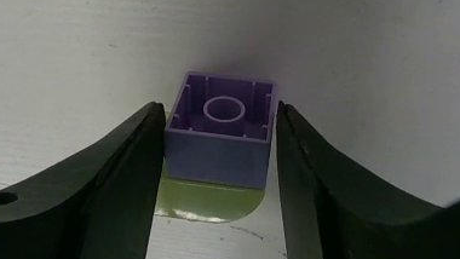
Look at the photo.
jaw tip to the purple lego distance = 0.7 cm
